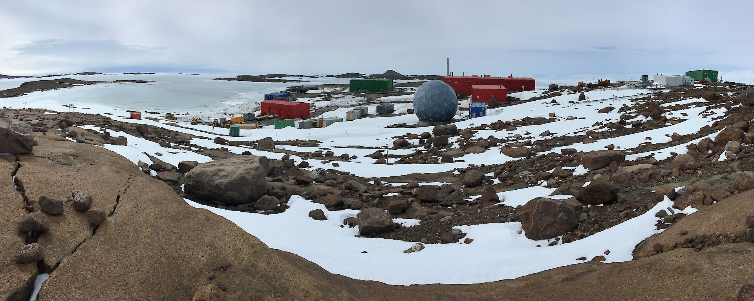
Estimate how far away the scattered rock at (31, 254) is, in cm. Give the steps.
Opposite edges: (15, 256), (43, 252)
True size ~ 25.6 cm
Size in the image = sqrt((43 - 15)**2 + (256 - 252)**2) = 28 px
Focal length ~ 450 px
Distance from the camera = focal length * true size / size in the image = 450 * 25.6 / 28 = 411.4 cm
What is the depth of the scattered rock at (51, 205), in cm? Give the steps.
Opposite edges: (38, 202), (63, 208)
True size ~ 27.8 cm
Size in the image = sqrt((63 - 38)**2 + (208 - 202)**2) = 26 px
Distance from the camera = focal length * true size / size in the image = 450 * 27.8 / 26 = 481.2 cm
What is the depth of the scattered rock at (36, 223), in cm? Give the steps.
Opposite edges: (17, 223), (50, 223)
True size ~ 31.6 cm
Size in the image = 50 - 17 = 33 px
Distance from the camera = focal length * true size / size in the image = 450 * 31.6 / 33 = 430.9 cm
